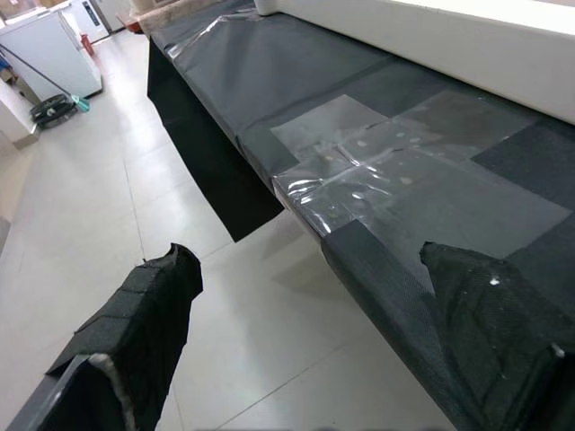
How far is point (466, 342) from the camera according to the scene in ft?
0.264

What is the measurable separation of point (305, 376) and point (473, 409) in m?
0.796

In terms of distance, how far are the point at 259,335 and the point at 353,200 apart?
82.8cm

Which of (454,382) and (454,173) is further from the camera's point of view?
(454,173)

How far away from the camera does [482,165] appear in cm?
15.4

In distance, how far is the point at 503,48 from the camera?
174 mm

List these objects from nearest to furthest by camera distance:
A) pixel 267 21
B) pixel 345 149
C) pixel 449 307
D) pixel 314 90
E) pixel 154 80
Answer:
pixel 449 307
pixel 345 149
pixel 314 90
pixel 267 21
pixel 154 80

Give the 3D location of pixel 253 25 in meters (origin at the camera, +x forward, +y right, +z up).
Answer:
(0.460, -0.048, 0.243)

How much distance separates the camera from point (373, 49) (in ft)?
0.942

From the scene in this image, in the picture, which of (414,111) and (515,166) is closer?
(515,166)

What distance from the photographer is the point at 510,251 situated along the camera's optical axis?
120 mm

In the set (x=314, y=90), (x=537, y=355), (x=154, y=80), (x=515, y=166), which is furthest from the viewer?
(x=154, y=80)

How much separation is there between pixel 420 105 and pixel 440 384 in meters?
0.155

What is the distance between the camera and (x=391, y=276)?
0.418 feet

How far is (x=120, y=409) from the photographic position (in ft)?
0.220

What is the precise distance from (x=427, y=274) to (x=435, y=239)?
16mm

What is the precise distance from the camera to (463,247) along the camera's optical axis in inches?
4.97

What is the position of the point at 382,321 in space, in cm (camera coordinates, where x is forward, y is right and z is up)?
(12.1, 3.1, -3.6)

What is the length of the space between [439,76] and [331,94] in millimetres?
70

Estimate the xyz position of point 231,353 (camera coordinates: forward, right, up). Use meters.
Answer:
(0.909, -0.151, -0.347)

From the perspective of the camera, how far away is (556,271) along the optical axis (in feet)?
0.361

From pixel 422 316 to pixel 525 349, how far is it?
5.1 centimetres

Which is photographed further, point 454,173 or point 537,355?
point 454,173
